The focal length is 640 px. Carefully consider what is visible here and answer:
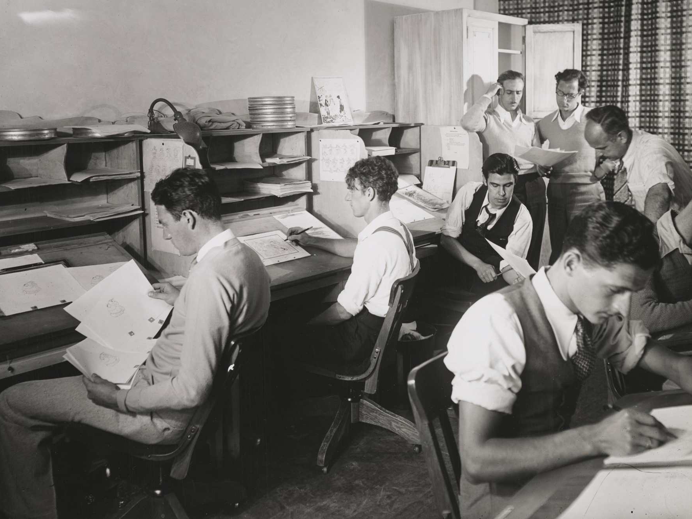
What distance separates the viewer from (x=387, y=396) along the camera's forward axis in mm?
3352

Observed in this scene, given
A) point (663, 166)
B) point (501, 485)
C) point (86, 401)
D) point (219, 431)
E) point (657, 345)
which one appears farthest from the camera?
point (663, 166)

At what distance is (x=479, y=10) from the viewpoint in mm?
5916

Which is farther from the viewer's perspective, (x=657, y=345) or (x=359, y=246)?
(x=359, y=246)

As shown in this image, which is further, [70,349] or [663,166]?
[663,166]

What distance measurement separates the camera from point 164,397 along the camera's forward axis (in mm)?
1877

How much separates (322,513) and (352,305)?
2.66ft

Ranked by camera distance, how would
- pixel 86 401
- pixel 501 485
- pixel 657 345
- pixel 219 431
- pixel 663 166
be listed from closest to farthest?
pixel 501 485
pixel 657 345
pixel 86 401
pixel 219 431
pixel 663 166

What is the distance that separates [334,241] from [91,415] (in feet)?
5.52

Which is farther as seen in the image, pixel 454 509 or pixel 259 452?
pixel 259 452

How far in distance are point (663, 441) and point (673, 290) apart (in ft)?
4.34

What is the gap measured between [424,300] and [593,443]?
2.41 m

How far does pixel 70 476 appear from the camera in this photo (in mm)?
2614

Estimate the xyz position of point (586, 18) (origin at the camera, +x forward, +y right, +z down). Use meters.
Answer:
(5.62, 2.12, -2.13)

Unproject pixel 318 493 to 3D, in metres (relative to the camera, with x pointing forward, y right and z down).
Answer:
(2.56, -0.11, 0.94)

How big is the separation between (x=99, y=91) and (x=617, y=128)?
8.79 feet

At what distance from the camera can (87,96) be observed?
319 centimetres

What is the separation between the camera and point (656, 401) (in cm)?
157

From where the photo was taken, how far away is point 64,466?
8.64 feet

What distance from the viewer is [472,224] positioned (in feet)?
11.9

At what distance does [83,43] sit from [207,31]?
2.58 feet

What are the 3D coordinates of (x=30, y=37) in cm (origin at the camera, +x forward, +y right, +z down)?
(296, -147, -103)

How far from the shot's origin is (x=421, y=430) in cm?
140
